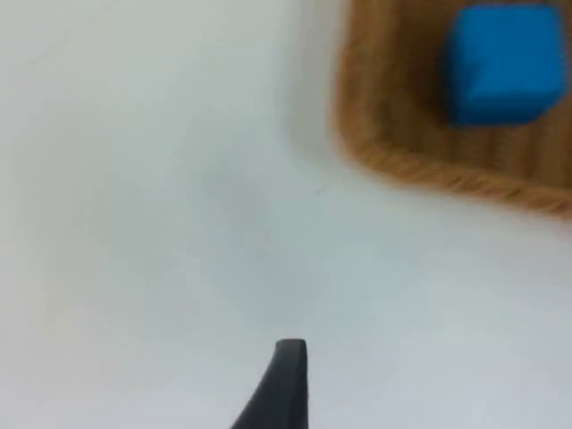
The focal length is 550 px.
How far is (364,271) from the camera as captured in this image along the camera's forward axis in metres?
0.343

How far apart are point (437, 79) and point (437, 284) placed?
12.9 cm

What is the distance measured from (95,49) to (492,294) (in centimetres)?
29.9

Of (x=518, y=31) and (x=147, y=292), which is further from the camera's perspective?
(x=147, y=292)

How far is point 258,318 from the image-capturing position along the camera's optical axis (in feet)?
1.111

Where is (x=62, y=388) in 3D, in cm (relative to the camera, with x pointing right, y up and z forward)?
(-13.7, -9.9, 33.3)

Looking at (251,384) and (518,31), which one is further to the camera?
(251,384)

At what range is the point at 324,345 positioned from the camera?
33.6 cm

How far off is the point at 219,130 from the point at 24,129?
125 millimetres

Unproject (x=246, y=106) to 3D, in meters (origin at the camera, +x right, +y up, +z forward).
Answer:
(-0.028, 0.077, 0.358)

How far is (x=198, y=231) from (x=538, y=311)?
21.5 centimetres

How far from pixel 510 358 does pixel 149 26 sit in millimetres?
312

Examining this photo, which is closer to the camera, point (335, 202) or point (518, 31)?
point (518, 31)

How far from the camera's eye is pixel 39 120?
1.171 ft

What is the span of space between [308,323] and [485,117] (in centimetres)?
16.2

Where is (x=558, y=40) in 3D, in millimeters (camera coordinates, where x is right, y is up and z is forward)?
(143, 98, 294)

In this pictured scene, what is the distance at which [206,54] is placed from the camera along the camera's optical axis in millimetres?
363

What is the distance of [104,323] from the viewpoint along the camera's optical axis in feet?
1.111

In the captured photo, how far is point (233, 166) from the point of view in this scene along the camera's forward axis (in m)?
0.353

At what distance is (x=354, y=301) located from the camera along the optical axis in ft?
1.115

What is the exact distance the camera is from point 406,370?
33.4cm
